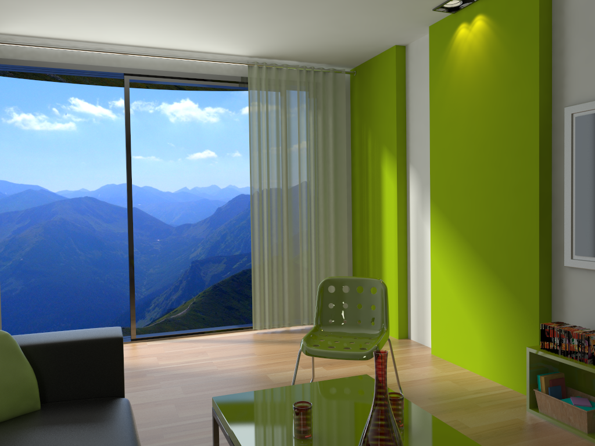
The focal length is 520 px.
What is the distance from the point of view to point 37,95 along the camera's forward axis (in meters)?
9.78

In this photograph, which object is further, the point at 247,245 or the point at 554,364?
the point at 247,245

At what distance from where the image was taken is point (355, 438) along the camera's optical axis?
1.94 m

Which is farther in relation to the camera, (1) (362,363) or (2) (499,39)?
(1) (362,363)

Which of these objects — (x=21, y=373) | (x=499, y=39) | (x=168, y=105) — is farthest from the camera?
(x=168, y=105)

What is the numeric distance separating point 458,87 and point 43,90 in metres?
8.67

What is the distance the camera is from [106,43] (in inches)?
174

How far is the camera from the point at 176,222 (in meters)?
10.9

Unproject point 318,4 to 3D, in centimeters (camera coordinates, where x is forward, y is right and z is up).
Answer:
(363, 15, 154)

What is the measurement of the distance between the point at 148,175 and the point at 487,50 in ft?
27.6

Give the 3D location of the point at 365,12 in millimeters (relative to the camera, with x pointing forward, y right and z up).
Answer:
(3783, 497, 1546)

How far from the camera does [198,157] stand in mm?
10916

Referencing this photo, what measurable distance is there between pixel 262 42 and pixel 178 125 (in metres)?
6.75

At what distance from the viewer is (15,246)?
963cm

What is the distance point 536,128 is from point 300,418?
228cm

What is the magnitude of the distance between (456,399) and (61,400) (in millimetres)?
2256

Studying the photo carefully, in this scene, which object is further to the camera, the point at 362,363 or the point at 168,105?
the point at 168,105

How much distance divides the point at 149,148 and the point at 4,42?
21.5 feet

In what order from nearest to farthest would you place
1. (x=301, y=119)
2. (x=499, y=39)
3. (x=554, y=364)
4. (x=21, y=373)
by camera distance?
(x=21, y=373)
(x=554, y=364)
(x=499, y=39)
(x=301, y=119)

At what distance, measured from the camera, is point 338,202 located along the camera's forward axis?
17.2 feet

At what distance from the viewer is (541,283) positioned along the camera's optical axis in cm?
314

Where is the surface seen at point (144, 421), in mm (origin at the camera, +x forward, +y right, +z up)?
(2950, -873, -1139)

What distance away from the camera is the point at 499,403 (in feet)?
10.3
